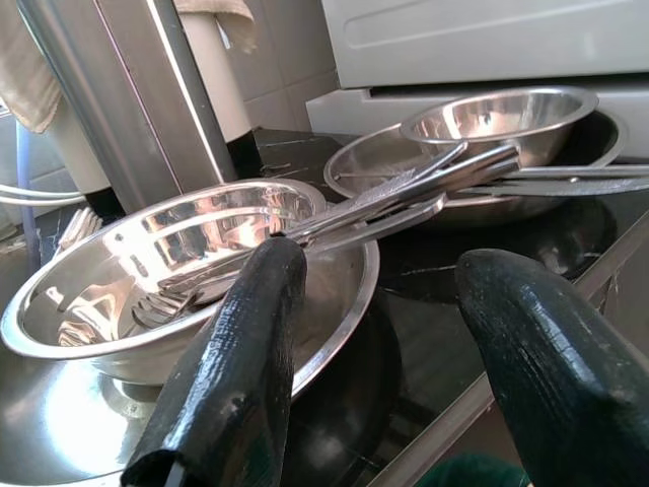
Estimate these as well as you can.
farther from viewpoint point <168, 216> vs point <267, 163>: point <267, 163>
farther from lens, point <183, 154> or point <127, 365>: point <183, 154>
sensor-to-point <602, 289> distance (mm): 196
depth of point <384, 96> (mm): 515
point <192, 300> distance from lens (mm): 201
